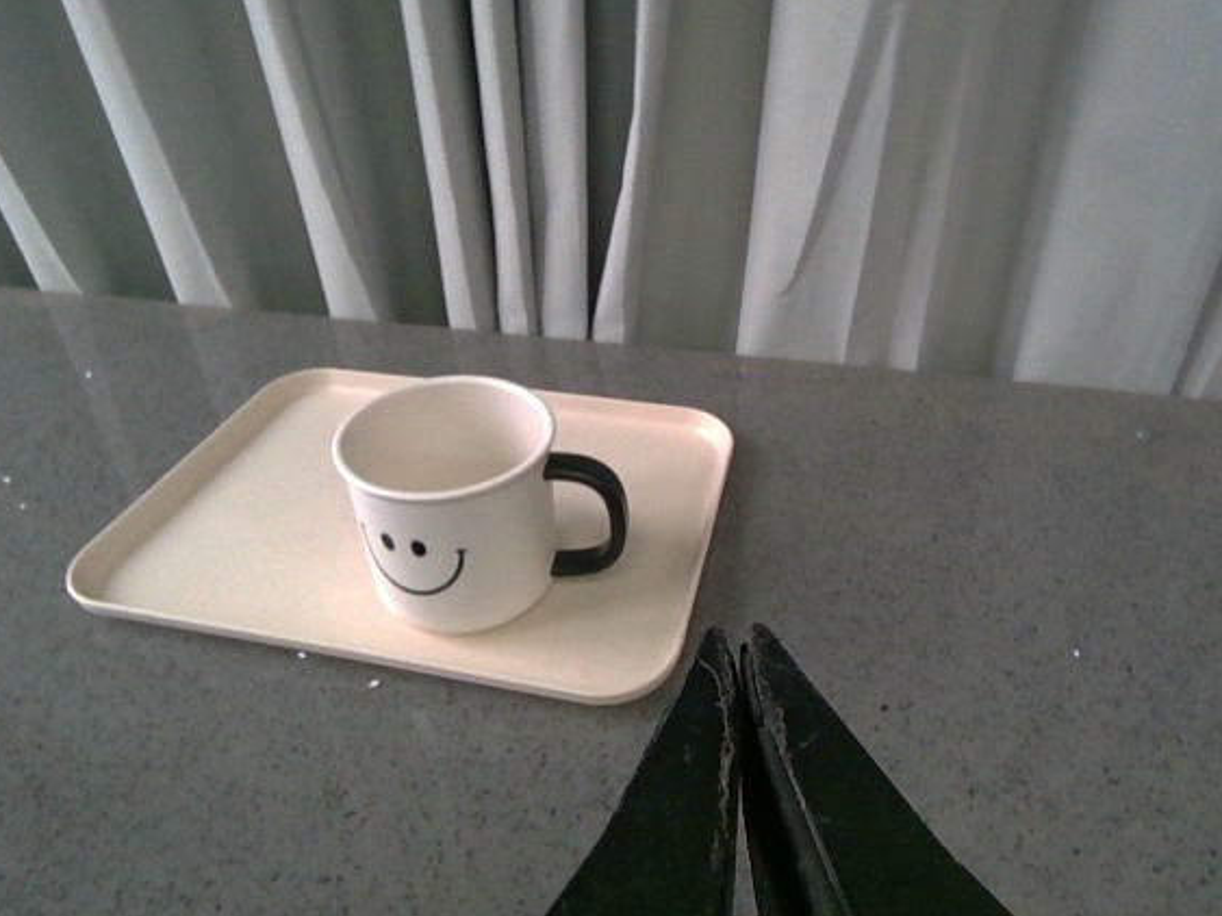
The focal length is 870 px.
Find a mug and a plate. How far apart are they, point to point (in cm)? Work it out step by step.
Mug: pixel (446, 463), depth ~ 42.7 cm
Plate: pixel (239, 545), depth ~ 44.5 cm
Offset across the image ~ 12.0 cm
Depth offset = 44.5 - 42.7 = 1.8 cm
Straight-line distance = sqrt(offset across the image**2 + depth offset**2) = sqrt(12.0**2 + 1.8**2) = 12.1 cm
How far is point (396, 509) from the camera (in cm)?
33.8
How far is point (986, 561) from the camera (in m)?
0.437
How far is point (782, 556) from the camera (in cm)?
44.0
